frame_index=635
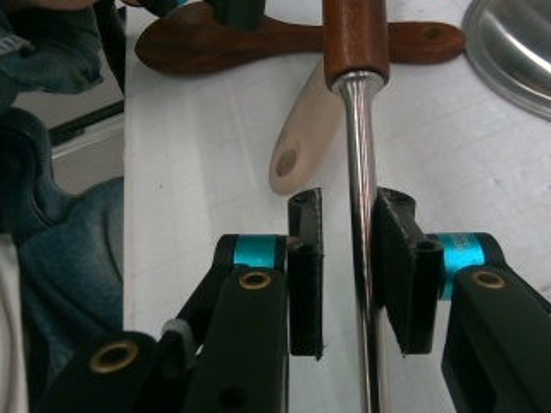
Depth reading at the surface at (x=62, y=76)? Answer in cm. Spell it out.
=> twenty-six centimetres
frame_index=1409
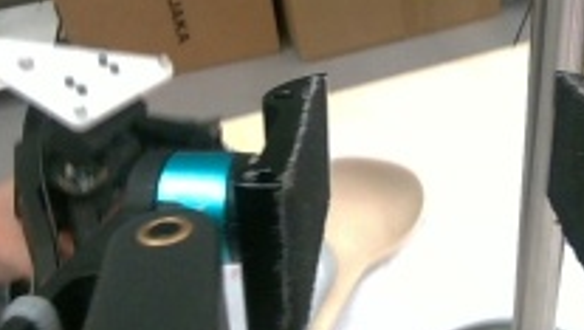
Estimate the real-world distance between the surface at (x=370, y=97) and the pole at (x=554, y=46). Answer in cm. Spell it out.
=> forty-five centimetres
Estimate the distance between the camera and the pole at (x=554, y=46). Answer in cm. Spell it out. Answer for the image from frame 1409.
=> eighteen centimetres
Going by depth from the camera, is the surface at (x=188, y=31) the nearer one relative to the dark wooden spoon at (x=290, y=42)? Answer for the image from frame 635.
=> no
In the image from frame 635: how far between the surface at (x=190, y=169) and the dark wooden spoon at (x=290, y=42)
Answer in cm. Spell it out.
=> ten centimetres
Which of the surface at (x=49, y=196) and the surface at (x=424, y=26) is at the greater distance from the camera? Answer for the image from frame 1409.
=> the surface at (x=424, y=26)
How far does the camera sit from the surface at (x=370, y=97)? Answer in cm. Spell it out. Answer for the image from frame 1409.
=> sixty-four centimetres
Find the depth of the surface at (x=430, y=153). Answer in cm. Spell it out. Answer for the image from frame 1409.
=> fifty-three centimetres
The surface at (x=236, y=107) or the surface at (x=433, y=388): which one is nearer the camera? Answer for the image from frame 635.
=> the surface at (x=433, y=388)
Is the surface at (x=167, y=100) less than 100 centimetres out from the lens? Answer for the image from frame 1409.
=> no
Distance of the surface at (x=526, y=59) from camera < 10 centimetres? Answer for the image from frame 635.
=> no
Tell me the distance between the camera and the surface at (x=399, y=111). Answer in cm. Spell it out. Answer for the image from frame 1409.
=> fifty-nine centimetres
